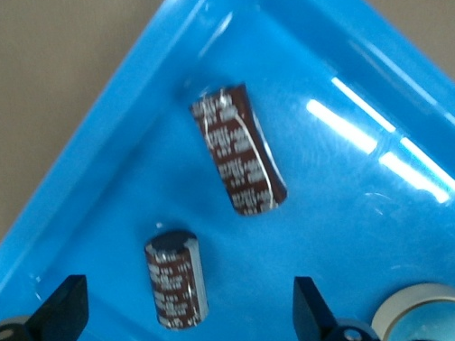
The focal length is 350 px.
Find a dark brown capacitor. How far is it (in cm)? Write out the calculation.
Position in the image: (171, 253)
Endpoints: (169, 232), (186, 327)
Size in the image = sqrt((186 - 169)**2 + (327 - 232)**2) = 97 px
True size ~ 5.1 cm
Depth = focal length * true size / size in the image = 350 * 5.1 / 97 = 18.4 cm
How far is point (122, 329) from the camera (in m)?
0.223
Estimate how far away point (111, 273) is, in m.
0.212
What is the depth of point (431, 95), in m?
0.153
